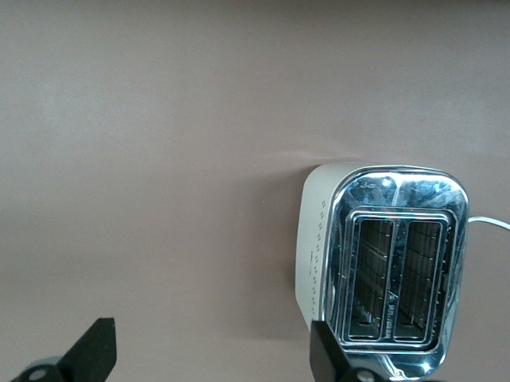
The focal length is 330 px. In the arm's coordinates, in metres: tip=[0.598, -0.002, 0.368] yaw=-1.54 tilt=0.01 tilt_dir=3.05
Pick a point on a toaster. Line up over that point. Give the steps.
Toaster: pixel (390, 265)
Spot straight below the gripper: (229, 214)
Error right in the picture ≈ 0.178 m
Error up in the picture ≈ -0.030 m
Picture right, in the arm's axes = (cos(yaw), sin(yaw)) = (cos(-1.54), sin(-1.54)) = (0.031, -1.000)
Picture up, in the arm's axes = (-sin(yaw), cos(yaw)) = (1.000, 0.031)
Move = error right × picture right + error up × picture up = 0.178 × (0.031, -1.000) + (-0.030) × (1.000, 0.031) = (-0.024, -0.179) m
Target = tip + move = (0.598, -0.002) + (-0.024, -0.179) = (0.574, -0.181) m
Length of the move = √((-0.024)² + (-0.179)²) = 0.181 m
Lined up before moving (within 0.02 m)? 0.181 ≥ 0.02, so no
